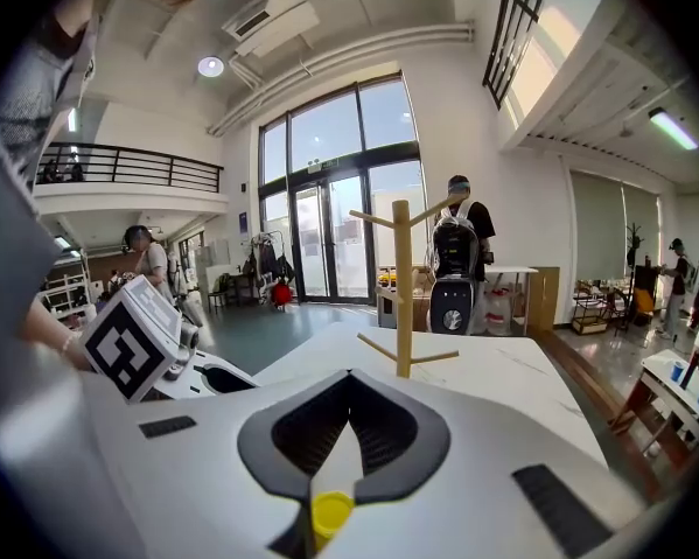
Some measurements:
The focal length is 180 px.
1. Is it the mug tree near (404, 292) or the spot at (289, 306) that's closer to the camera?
mug tree near (404, 292)
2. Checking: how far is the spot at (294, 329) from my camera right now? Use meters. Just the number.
2.480
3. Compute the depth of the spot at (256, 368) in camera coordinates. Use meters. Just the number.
1.613
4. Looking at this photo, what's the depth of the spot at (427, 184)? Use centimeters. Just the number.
225.4
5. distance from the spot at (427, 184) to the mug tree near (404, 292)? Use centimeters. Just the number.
269.3
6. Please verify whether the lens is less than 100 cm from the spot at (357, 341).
Yep
